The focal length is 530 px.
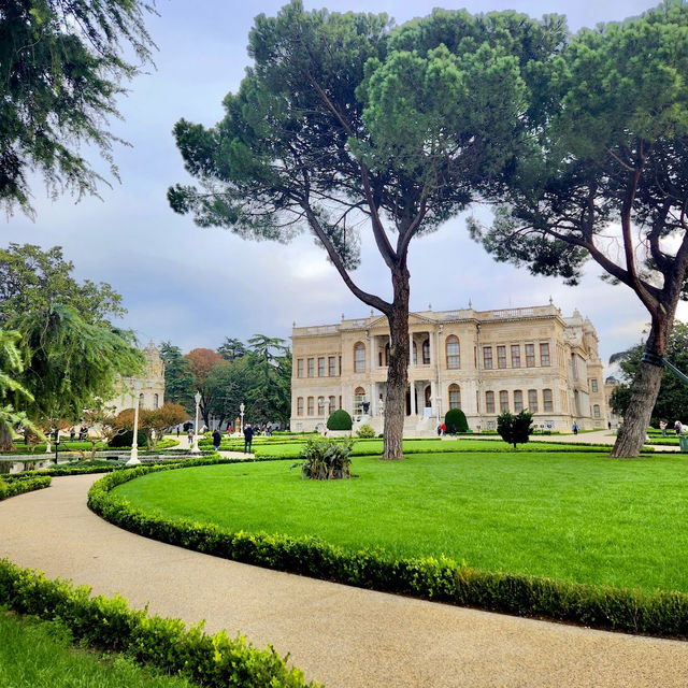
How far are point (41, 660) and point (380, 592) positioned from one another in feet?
8.20

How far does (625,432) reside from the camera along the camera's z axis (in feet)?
50.4

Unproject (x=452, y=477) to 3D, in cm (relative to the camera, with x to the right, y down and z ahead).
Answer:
(220, 273, 1077)

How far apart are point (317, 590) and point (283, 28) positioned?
14.1m

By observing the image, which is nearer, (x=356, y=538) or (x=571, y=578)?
(x=571, y=578)

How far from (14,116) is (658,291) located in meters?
16.7

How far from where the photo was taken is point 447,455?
18.1m

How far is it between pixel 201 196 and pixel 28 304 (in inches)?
374

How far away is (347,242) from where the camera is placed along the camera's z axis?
19109 millimetres

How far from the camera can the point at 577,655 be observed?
10.3ft

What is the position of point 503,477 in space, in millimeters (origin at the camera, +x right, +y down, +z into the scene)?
(3199, 2682, 10586)

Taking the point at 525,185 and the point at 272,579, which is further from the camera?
the point at 525,185

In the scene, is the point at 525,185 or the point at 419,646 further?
the point at 525,185

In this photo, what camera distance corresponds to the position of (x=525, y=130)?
1448 cm

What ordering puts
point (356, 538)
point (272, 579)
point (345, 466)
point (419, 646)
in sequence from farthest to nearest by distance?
point (345, 466) → point (356, 538) → point (272, 579) → point (419, 646)

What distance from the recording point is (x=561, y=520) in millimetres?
6172

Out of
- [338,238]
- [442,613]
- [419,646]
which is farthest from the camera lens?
[338,238]

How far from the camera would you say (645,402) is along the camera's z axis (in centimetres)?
1515

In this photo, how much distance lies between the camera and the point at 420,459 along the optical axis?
16.2 meters

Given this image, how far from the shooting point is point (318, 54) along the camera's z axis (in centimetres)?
1416

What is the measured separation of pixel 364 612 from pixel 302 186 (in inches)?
565

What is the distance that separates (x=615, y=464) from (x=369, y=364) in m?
35.0

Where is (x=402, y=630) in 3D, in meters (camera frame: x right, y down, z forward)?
(0.39, 1.92, 3.54)
